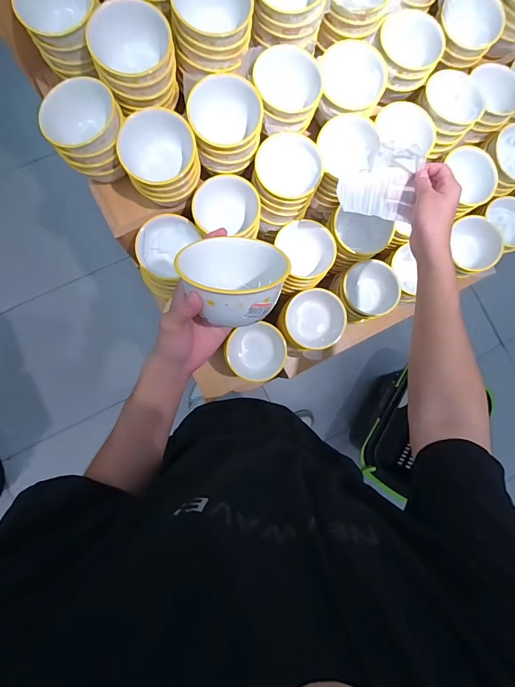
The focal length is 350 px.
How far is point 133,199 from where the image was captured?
0.658 metres

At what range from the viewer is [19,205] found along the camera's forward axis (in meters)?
1.644

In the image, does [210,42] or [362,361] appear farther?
[362,361]

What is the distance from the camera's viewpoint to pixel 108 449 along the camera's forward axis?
0.425m

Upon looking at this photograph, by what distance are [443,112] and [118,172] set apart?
0.657 meters

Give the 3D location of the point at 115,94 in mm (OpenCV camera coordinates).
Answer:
(-217, -380, 528)

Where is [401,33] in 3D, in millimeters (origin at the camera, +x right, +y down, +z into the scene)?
(259, -556, 619)

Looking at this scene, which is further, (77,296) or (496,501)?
(77,296)

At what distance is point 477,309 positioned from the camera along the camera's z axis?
1834mm

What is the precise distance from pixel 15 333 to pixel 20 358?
0.120 meters

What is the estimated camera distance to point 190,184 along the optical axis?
1.924 feet

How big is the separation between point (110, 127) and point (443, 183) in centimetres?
50.1

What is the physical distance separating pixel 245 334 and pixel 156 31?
521mm

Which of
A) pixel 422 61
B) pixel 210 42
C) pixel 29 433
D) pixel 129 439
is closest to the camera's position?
pixel 129 439

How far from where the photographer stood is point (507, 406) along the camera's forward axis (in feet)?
6.195

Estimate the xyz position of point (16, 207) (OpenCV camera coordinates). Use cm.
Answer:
(-114.5, -64.7, 164.3)

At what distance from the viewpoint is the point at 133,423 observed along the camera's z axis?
419 millimetres

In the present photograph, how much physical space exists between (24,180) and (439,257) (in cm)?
189.9

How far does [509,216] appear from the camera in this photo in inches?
30.90

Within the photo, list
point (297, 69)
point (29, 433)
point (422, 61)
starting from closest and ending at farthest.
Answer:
1. point (297, 69)
2. point (422, 61)
3. point (29, 433)

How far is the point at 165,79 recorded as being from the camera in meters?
0.534

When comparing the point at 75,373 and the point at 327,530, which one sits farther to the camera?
the point at 75,373

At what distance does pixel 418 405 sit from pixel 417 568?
21.5cm
